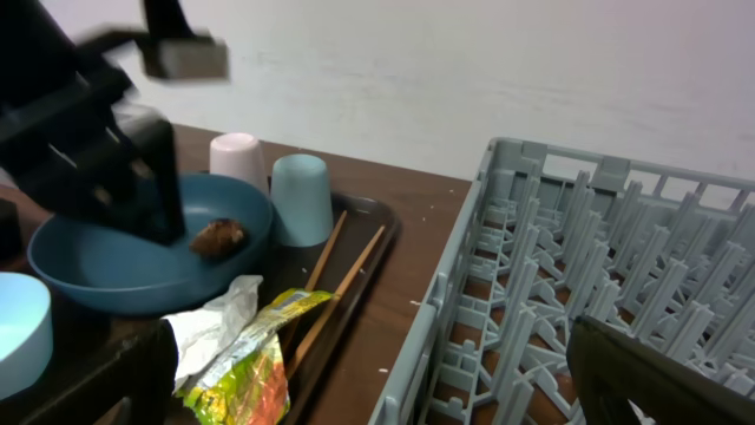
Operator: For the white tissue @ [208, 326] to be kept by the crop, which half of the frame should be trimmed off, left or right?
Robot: Right
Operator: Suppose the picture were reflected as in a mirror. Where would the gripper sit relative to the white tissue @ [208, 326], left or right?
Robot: Left
